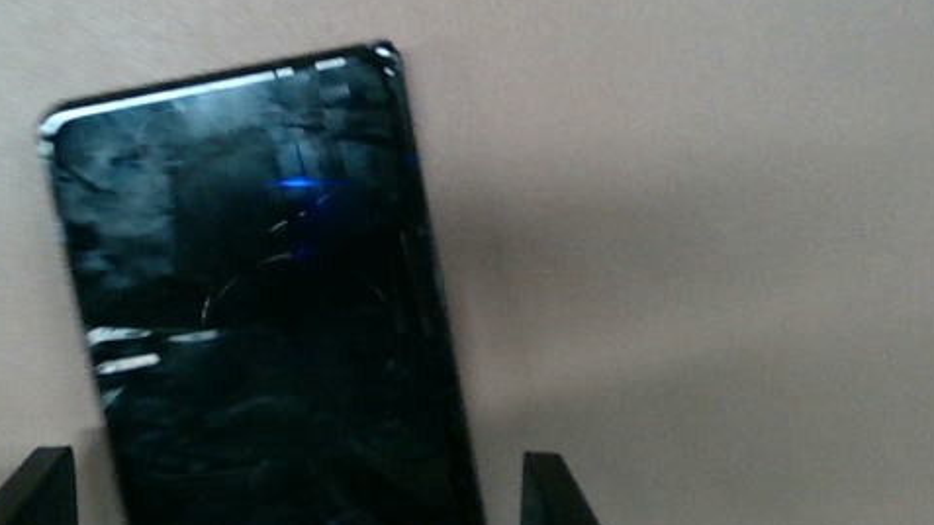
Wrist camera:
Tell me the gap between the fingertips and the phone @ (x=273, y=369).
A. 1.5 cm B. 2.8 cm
B. 2.8 cm
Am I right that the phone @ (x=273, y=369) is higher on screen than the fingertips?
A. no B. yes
B. yes
